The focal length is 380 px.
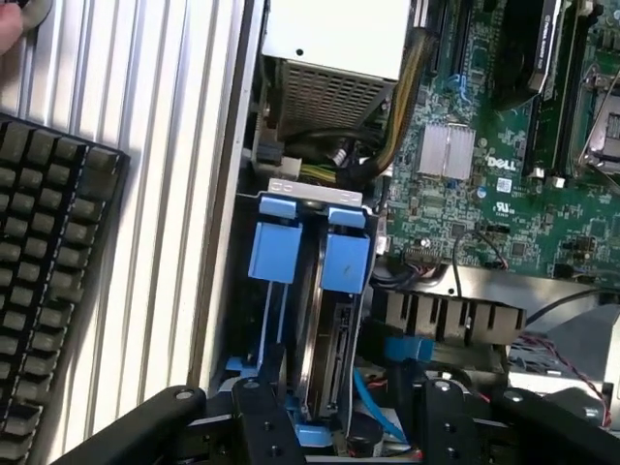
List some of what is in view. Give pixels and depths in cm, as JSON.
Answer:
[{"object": "black keyboard", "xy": [48, 271], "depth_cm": 29.2}, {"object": "disk", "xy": [334, 358], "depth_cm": 18.8}]

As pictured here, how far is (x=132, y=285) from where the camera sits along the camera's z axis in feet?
1.081

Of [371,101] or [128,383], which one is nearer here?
[371,101]

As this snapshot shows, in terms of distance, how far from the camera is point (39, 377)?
0.963 ft

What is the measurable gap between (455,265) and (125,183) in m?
0.282

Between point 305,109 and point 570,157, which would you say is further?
point 570,157

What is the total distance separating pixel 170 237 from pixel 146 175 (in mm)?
57

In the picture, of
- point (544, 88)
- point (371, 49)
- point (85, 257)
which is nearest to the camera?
point (371, 49)

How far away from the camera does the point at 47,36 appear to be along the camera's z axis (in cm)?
31.4

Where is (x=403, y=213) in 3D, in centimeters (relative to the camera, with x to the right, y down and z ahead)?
(8.0, -2.0, 32.4)

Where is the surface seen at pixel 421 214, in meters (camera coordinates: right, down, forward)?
(0.096, -0.019, 0.326)

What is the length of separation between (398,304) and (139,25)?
311 mm

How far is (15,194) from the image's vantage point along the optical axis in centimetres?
28.2

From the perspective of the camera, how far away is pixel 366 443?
7.92 inches

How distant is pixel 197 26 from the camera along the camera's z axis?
1.070ft

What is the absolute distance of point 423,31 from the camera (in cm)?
24.2

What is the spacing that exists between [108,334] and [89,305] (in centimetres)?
3.0

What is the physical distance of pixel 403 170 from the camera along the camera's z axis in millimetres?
323
